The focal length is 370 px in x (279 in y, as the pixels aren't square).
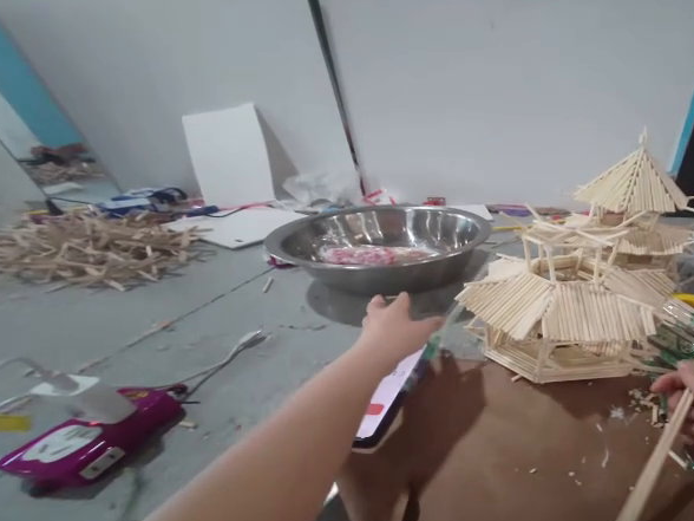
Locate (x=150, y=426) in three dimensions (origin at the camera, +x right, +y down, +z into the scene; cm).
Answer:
(-16.7, 20.5, 42.9)

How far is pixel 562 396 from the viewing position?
0.314 meters

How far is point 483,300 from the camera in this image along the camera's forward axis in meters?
0.361

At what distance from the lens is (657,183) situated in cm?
40.2

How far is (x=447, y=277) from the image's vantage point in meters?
0.597

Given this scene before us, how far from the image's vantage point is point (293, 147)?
115.8 cm

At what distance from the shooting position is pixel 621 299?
0.280 m

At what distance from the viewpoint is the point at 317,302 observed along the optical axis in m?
0.651

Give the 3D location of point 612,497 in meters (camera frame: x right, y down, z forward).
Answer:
(0.178, 0.235, 0.203)

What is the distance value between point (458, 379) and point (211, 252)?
660 millimetres

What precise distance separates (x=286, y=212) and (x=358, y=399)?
2.843 feet

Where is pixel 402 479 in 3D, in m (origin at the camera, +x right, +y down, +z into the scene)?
(0.033, 0.225, 0.279)

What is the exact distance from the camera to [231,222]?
106.3 cm

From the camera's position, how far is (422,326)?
344 mm

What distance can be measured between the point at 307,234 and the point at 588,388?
1.627 ft

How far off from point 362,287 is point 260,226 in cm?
45.5
